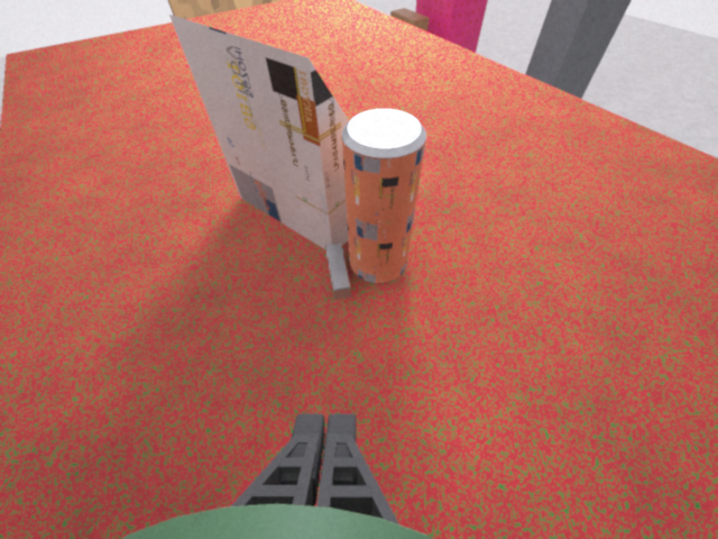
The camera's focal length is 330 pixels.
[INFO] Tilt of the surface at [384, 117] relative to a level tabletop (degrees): 0
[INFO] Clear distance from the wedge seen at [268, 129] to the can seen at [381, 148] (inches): 0.6
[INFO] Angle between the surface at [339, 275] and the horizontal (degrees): 0
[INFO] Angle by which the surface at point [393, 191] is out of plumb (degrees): 0
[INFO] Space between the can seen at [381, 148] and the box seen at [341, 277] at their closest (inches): 0.2
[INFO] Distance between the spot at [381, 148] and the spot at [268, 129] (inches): 4.3
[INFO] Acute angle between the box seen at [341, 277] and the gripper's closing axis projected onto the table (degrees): 79
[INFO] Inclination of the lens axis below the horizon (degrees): 52
